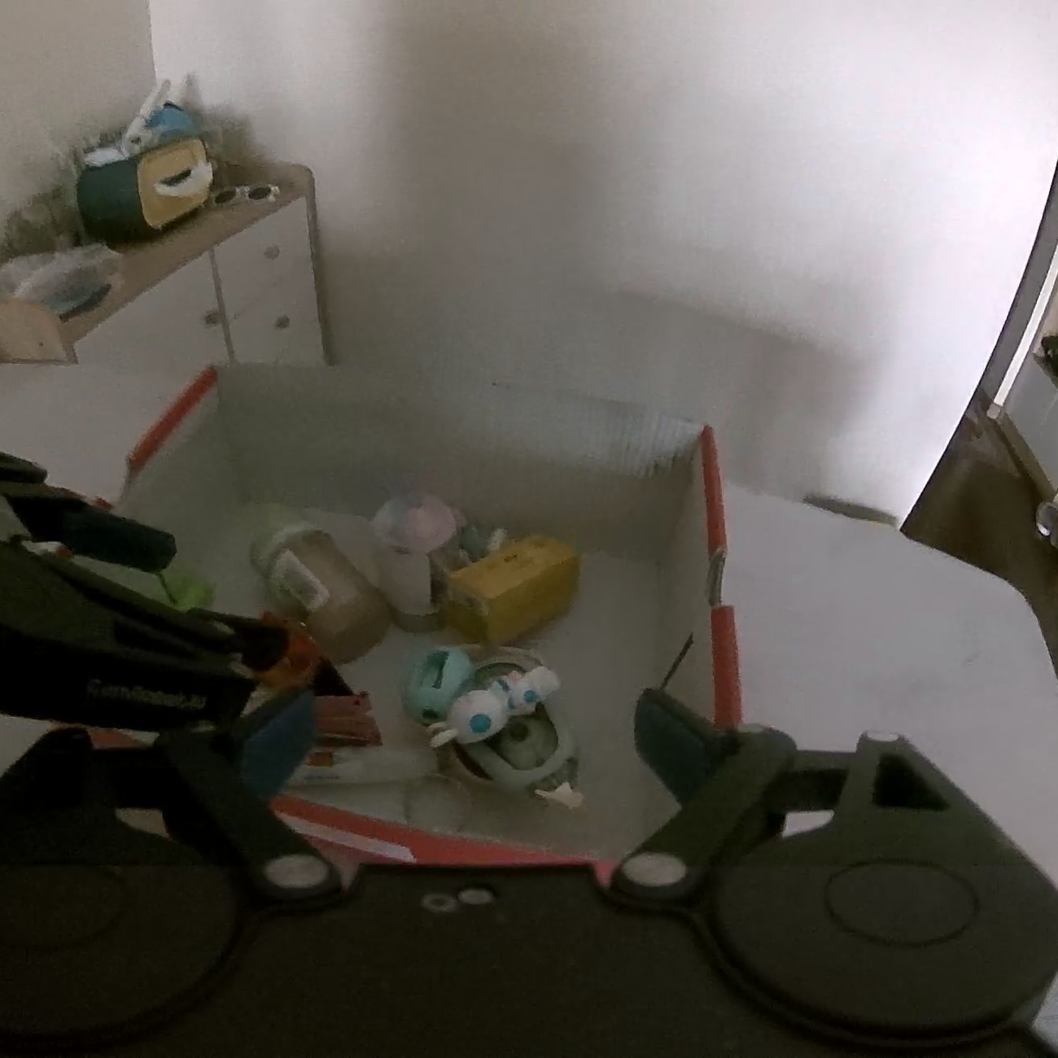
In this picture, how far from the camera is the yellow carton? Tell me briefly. The depth is 28.2 centimeters.
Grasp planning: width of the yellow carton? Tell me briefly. About 4.2 centimeters.
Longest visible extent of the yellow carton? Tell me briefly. Best guess, 7.3 centimeters.
